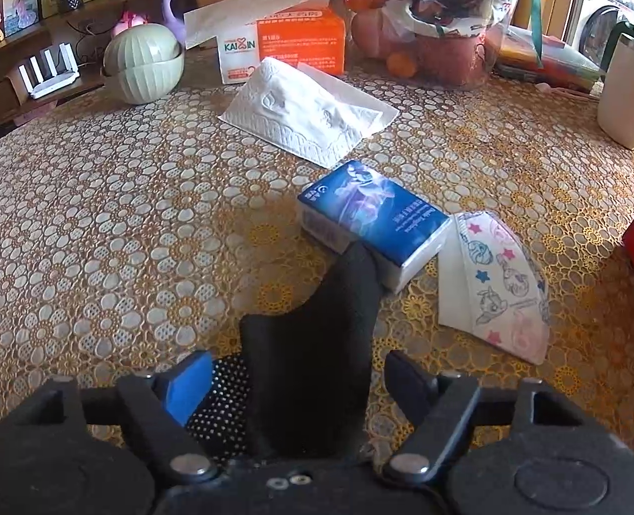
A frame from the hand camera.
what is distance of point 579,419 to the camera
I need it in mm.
69mm
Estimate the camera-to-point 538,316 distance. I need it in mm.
176mm
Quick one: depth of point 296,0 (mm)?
286mm
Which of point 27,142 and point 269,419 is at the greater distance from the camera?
Point 27,142
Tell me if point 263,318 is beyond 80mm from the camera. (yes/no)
Yes
